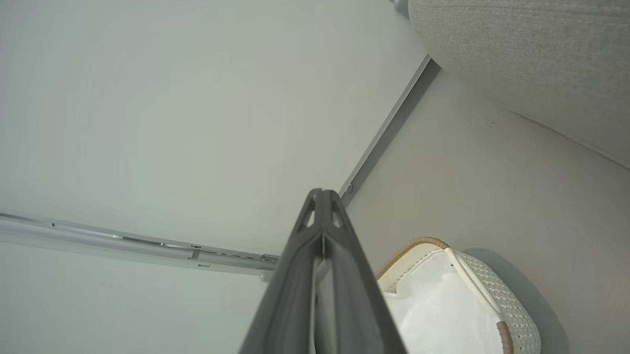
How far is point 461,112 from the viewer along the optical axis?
0.60 meters

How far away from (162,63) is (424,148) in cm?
71.1

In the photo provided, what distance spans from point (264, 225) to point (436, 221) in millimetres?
602

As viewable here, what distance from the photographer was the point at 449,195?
0.57 metres

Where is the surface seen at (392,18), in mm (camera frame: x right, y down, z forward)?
(192, -395, 594)

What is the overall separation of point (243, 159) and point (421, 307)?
60.6 cm

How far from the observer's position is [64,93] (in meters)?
0.56

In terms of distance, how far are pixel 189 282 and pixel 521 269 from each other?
0.85 metres

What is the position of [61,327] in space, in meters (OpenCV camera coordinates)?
(-0.595, 0.355, 0.526)

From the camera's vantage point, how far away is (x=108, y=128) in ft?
2.05

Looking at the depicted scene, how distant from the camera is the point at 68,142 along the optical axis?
2.042ft

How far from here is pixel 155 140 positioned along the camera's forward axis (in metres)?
0.67

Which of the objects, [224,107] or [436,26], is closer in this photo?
[436,26]

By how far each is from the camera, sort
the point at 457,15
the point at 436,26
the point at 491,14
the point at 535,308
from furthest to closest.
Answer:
1. the point at 535,308
2. the point at 436,26
3. the point at 457,15
4. the point at 491,14

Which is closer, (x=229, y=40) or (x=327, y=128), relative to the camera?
(x=229, y=40)

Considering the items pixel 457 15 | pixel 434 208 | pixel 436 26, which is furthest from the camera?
pixel 434 208

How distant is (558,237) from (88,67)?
1.00 m

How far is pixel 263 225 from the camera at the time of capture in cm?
92.3

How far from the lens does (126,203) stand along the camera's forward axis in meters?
0.77

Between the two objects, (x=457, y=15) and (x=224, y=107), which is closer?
(x=457, y=15)

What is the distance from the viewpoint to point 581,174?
362 mm

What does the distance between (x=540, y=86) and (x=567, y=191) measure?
0.905ft

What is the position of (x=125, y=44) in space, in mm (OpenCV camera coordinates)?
(-434, -303, 534)
